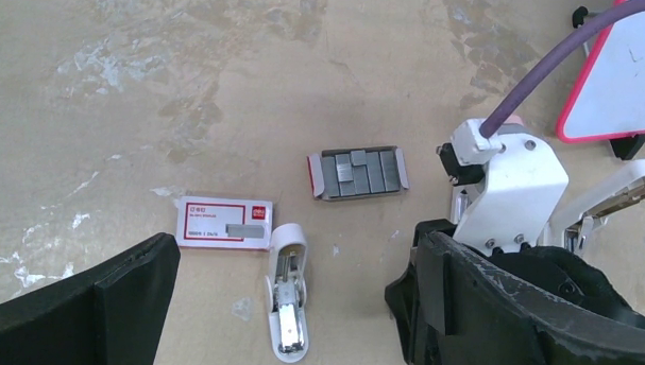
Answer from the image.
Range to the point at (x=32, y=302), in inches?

3.4 in

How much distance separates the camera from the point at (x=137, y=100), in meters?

0.352 m

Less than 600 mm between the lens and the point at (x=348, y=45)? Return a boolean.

true

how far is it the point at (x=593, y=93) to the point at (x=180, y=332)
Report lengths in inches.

15.1 in

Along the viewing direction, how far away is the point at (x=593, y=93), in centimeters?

38.2 cm

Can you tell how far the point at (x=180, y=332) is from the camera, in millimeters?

331 mm

